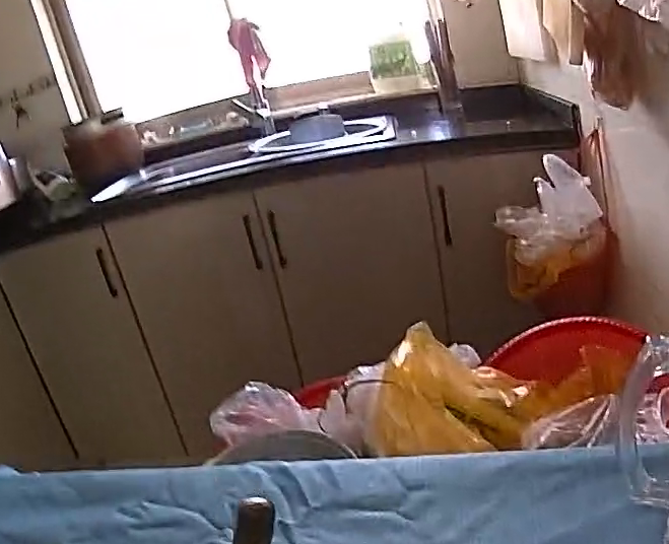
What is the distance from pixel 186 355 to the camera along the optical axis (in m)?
1.52

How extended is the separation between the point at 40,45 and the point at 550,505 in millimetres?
1974

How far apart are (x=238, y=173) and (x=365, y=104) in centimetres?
61.0

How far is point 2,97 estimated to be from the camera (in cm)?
183.6

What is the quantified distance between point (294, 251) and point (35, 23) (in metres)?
1.21

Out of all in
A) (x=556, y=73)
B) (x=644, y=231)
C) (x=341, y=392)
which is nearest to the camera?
(x=341, y=392)

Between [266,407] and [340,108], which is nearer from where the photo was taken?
[266,407]

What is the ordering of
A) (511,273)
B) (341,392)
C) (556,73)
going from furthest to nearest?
1. (556,73)
2. (511,273)
3. (341,392)

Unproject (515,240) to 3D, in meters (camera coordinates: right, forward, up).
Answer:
(0.344, 1.165, 0.074)

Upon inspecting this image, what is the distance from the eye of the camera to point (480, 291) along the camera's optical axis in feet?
4.52

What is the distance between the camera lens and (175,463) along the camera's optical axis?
5.435 ft

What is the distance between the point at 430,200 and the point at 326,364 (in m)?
0.47

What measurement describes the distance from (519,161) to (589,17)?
518mm

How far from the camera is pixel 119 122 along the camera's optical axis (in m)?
1.70

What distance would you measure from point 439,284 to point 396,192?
22.8 cm

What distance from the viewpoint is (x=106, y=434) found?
164.9 centimetres

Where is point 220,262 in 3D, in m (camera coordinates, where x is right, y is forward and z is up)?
(-0.257, 1.416, 0.025)

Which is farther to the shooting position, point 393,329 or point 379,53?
point 379,53

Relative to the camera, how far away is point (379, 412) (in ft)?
2.50

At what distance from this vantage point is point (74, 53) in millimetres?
1877

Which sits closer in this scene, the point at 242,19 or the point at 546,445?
the point at 546,445

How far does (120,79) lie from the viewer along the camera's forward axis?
1.93 meters

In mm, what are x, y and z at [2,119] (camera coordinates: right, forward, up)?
(-1067, 1861, 581)
